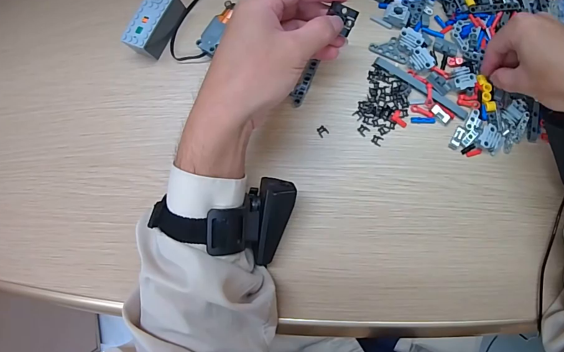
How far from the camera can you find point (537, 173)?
1.059ft

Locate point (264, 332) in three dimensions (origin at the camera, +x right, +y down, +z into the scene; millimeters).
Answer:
(-19, 143, 332)

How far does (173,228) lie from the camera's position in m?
0.266

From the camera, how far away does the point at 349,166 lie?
346mm

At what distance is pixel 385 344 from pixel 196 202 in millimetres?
356

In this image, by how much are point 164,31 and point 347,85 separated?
19.8 cm

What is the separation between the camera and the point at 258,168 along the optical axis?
35.7cm

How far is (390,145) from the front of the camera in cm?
34.1

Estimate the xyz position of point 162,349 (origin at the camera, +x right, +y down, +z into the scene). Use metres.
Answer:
(-0.093, 0.125, 0.255)

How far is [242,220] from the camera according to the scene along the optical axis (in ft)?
0.908

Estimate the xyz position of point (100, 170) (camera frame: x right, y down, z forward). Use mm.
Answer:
(-194, -10, 375)

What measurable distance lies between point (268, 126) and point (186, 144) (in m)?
0.120

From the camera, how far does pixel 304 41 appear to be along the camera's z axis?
248 millimetres

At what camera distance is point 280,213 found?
0.308 m

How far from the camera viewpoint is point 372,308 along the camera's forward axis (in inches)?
13.24
